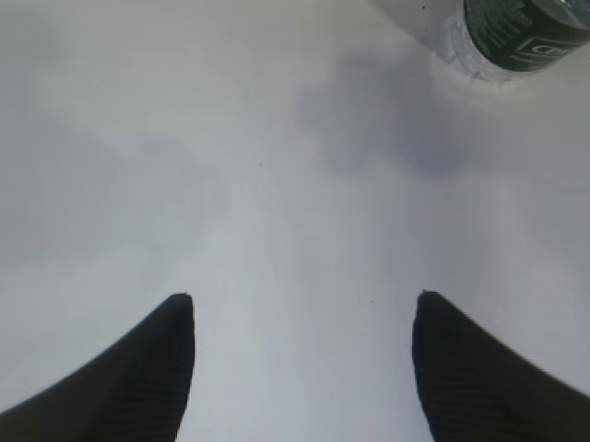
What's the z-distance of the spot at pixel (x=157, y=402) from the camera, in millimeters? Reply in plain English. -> The camera is separated from the spot at pixel (x=157, y=402) by 93 millimeters.
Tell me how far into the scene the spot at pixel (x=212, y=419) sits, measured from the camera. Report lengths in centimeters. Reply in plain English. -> The spot at pixel (x=212, y=419) is at a depth of 25.9 centimeters.
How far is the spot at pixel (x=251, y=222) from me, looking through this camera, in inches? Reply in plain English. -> The range from the camera to the spot at pixel (x=251, y=222) is 10.2 inches.
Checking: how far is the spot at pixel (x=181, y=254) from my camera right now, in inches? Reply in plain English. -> The distance between the lens and the spot at pixel (x=181, y=254) is 10.2 inches.
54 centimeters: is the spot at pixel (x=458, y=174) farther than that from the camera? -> nope
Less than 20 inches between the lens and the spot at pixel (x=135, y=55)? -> yep
